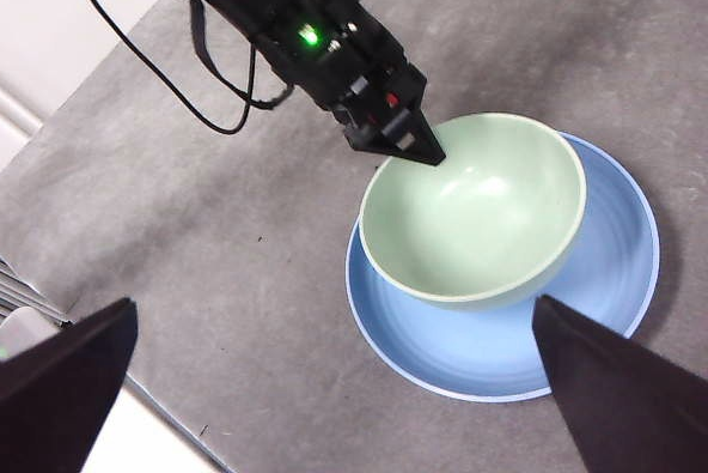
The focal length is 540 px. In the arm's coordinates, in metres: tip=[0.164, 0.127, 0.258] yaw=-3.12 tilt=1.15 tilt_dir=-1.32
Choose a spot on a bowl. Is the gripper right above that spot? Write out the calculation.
Bowl: pixel (475, 210)
Spot straight below the gripper: below the picture
Gap right in the picture ≈ 0.006 m
Gap up in the picture ≈ 0.173 m
Picture right, in the arm's axes = (cos(yaw), sin(yaw)) = (cos(-3.12), sin(-3.12)) = (-1.000, -0.022)
Picture up, in the arm's axes = (-sin(yaw), cos(yaw)) = (0.022, -1.000)
Move = gap right × picture right + gap up × picture up = 0.006 × (-1.000, -0.022) + 0.173 × (0.022, -1.000) = (-0.002, -0.173) m
New position = tip + move = (0.164, 0.127) + (-0.002, -0.173) = (0.162, -0.046) m
Length of the move = √((-0.002)² + (-0.173)²) = 0.173 m
Lined up (within 0.02 m)? 0.173 ≥ 0.02, so no
